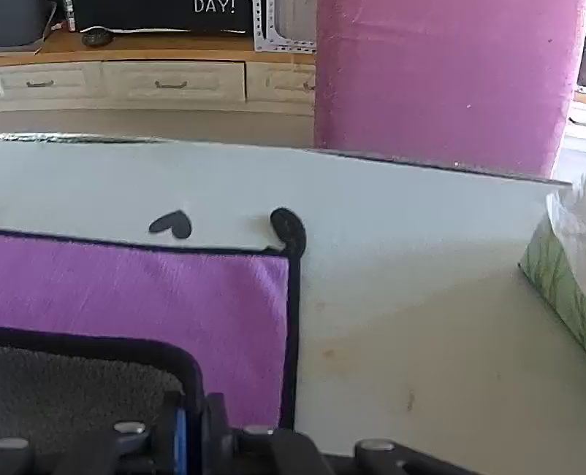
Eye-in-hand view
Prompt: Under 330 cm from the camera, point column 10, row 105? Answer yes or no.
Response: yes

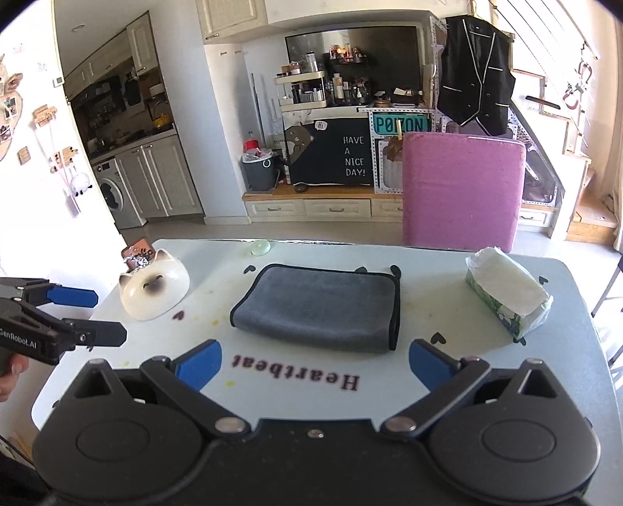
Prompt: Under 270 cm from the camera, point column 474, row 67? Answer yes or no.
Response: yes

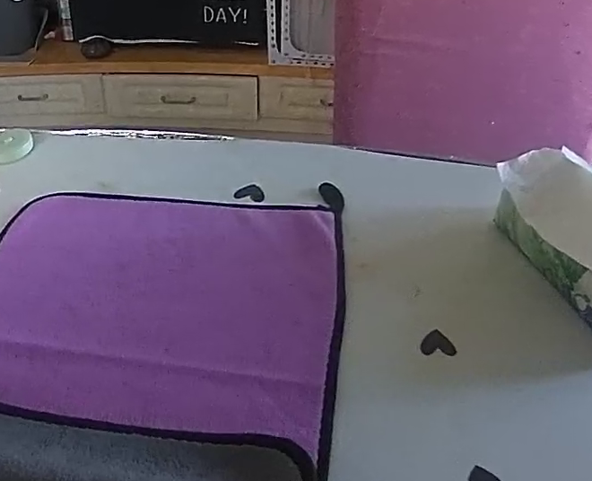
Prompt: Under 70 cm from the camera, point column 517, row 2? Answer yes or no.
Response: no

